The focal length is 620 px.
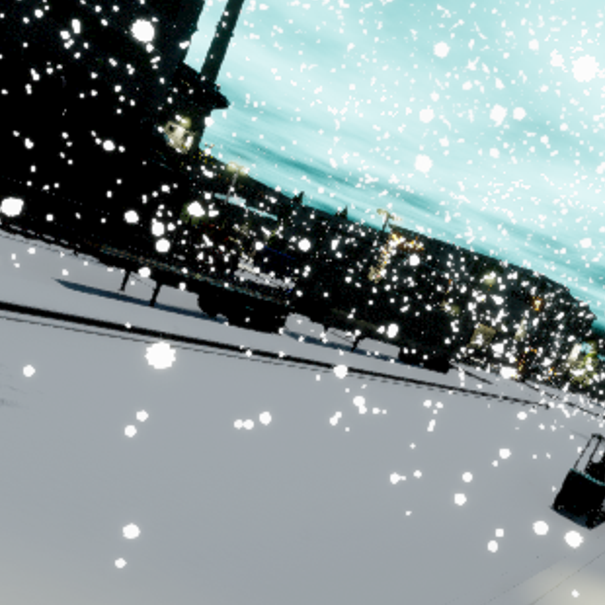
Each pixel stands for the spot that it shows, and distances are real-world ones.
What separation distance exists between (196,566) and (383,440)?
988 centimetres

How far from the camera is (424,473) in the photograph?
14.4m

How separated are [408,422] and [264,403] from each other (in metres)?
6.58

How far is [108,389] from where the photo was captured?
11.7 m

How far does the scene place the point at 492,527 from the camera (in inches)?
483

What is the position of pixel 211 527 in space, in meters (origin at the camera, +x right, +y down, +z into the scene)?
(-1.14, 2.88, 7.83)

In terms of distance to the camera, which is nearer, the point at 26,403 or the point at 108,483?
the point at 108,483

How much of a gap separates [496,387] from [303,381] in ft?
93.7

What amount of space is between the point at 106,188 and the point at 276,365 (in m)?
18.6

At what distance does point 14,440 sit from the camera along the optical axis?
323 inches

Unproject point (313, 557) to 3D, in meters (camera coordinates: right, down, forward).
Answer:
(0.16, 3.40, 8.08)

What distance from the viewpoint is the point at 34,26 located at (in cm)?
3135

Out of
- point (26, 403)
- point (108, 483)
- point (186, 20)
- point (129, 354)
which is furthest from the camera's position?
point (186, 20)

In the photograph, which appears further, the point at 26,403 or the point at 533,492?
the point at 533,492

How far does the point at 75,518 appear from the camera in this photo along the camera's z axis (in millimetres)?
6883

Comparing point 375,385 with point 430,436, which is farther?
point 375,385

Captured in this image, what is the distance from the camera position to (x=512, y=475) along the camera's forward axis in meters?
18.0

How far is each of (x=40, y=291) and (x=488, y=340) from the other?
66378 mm

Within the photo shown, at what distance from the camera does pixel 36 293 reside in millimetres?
15942

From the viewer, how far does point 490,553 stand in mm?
10752

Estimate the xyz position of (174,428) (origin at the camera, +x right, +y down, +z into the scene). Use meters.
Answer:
(-2.21, 2.24, 10.93)

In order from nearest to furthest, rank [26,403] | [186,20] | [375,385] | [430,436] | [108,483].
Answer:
[108,483]
[26,403]
[430,436]
[375,385]
[186,20]

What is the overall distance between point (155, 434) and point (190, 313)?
15607 millimetres
